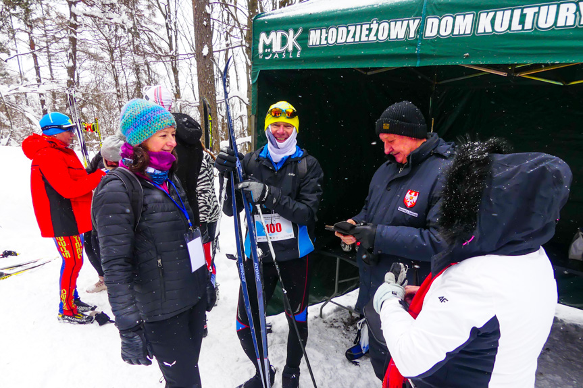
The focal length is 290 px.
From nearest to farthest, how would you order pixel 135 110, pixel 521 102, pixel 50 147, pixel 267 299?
pixel 135 110 → pixel 267 299 → pixel 50 147 → pixel 521 102

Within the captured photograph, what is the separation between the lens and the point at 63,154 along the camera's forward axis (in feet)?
9.04

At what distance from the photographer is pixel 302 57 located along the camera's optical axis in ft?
7.48

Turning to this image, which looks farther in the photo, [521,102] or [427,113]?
[427,113]

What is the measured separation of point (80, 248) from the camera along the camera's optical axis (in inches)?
115

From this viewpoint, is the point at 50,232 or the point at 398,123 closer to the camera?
the point at 398,123

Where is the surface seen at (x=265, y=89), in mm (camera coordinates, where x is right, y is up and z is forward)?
(-240, 978, 2717)

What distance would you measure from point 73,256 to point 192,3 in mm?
5036

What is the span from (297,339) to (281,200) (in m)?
1.07

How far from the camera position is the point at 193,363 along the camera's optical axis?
1.66 meters

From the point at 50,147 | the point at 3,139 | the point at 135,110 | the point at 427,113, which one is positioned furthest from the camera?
the point at 3,139

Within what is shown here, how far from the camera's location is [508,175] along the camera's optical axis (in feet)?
2.78

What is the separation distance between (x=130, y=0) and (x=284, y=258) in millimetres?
13479

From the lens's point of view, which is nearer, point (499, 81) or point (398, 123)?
point (398, 123)

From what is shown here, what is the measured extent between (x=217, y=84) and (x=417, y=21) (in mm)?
14563

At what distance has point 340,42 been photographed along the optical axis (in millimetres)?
2117

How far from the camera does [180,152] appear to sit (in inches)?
90.7

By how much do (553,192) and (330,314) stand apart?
291 centimetres

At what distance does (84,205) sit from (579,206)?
549 centimetres

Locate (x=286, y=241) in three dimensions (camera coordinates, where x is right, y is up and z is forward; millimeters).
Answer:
(-40, -355, 2152)

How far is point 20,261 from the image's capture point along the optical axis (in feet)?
14.6

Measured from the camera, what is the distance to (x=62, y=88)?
434 inches

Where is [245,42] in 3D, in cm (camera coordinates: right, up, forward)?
(-141, 465, 893)
